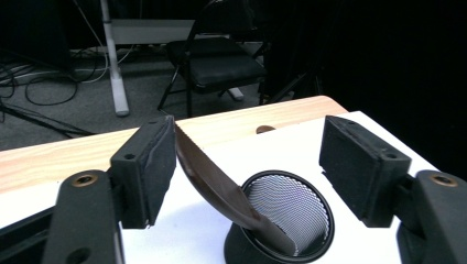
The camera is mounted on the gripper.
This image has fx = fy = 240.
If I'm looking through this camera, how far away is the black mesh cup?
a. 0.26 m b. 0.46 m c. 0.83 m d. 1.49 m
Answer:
a
